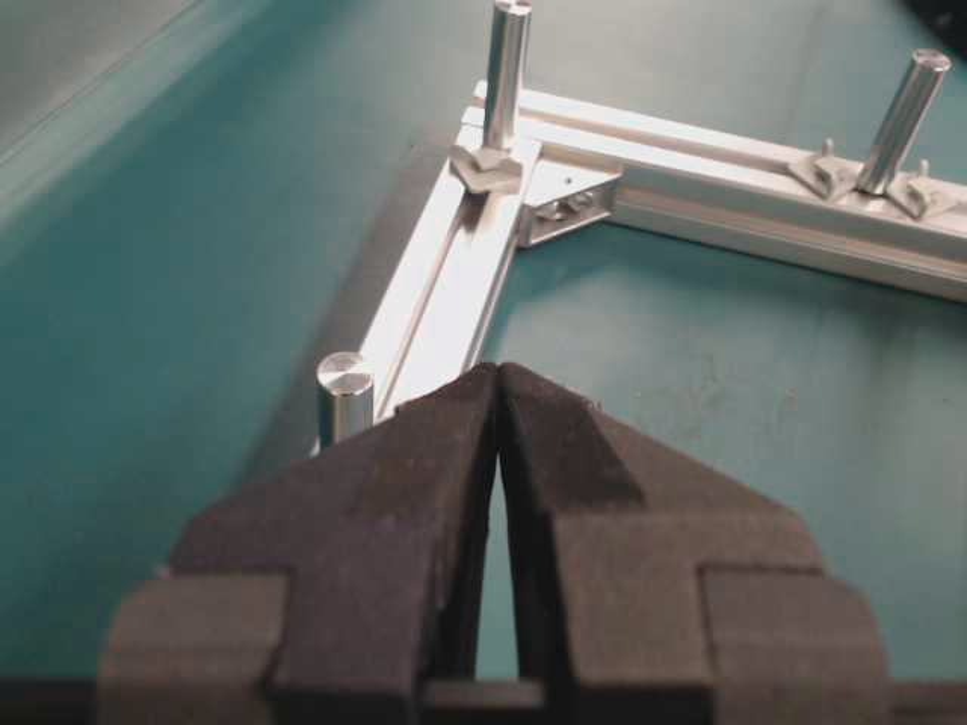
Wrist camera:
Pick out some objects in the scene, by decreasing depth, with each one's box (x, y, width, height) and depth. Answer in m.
1. metal corner bracket: [360, 0, 607, 421]; 0.343 m
2. silver metal rod: [484, 0, 48, 151]; 0.317 m
3. silver metal rod: [857, 50, 95, 145]; 0.311 m
4. silver metal rod: [316, 352, 57, 97]; 0.197 m

